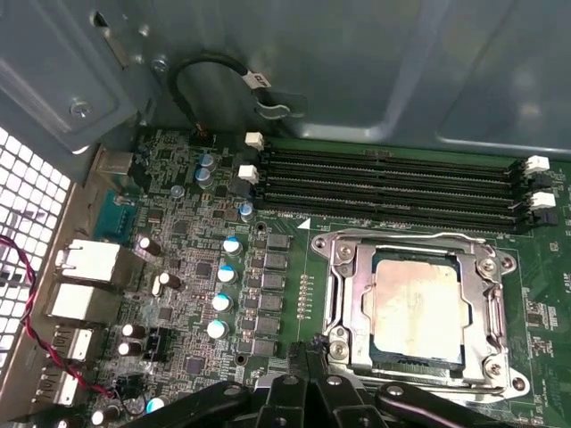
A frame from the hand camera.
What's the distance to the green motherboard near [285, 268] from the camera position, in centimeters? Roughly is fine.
18
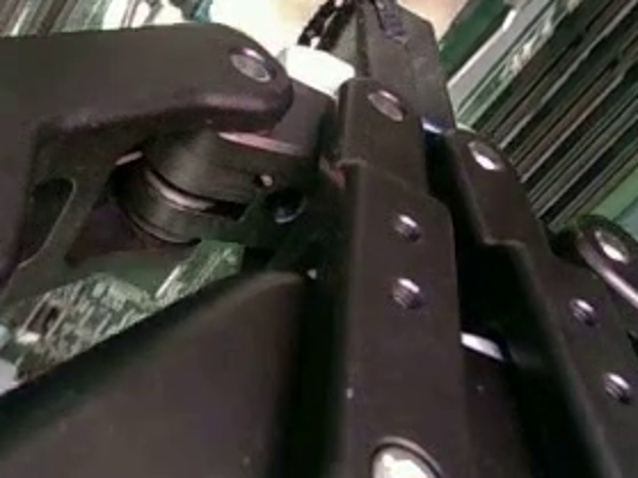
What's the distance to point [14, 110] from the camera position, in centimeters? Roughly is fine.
9
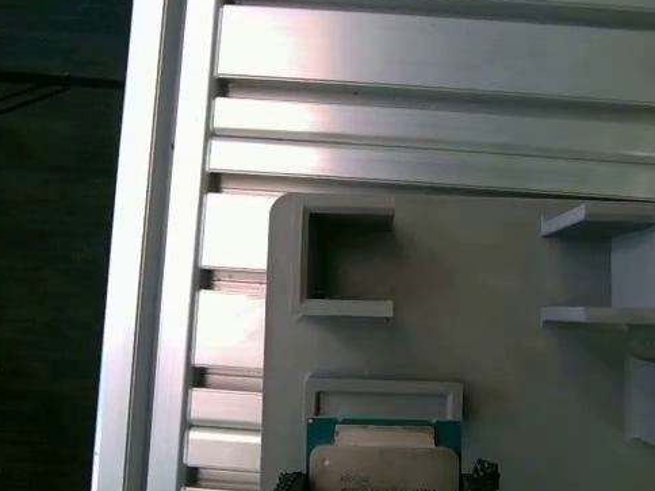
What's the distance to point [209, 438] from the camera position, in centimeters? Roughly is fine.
21
